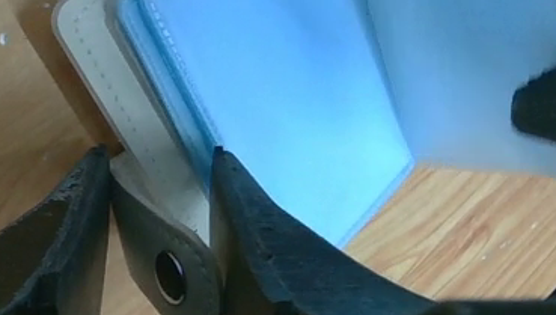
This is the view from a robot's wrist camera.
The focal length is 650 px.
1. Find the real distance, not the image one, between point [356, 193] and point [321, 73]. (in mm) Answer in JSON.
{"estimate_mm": 38}
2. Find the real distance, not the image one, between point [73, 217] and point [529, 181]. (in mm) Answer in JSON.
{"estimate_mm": 203}
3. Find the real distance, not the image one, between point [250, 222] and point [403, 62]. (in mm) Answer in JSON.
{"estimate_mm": 93}
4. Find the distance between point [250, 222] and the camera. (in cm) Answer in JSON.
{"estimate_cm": 10.2}
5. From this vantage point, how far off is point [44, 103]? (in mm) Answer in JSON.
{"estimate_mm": 137}
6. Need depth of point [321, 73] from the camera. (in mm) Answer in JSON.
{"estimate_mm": 173}
